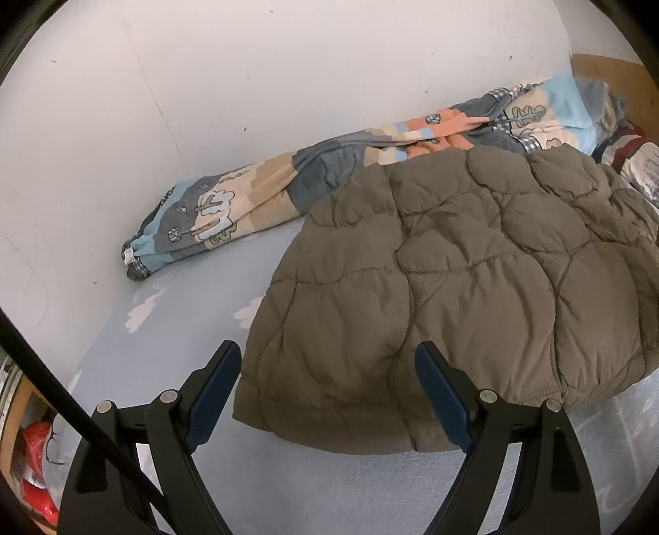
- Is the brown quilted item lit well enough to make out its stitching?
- Yes, the stitching shows clearly
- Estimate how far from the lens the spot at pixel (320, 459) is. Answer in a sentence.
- Seen from the camera, the spot at pixel (320, 459) lies at a depth of 168 mm.
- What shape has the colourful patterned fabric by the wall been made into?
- A long, narrow roll
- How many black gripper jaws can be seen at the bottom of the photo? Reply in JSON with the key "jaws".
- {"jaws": 2}
